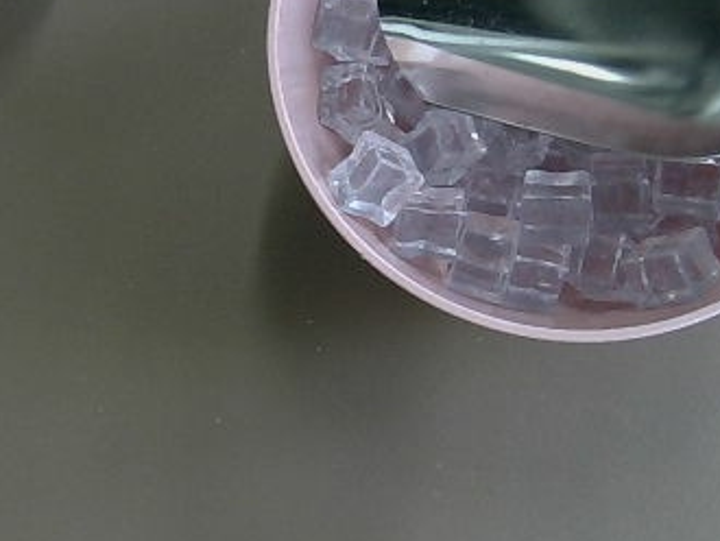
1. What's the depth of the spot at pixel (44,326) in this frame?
~0.419 m
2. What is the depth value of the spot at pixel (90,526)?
~0.403 m
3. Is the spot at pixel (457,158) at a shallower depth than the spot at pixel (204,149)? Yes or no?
yes
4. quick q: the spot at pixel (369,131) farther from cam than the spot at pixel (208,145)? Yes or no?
no
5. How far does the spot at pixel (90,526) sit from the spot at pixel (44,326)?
~0.084 m
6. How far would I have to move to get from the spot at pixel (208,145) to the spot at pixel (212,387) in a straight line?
~0.102 m
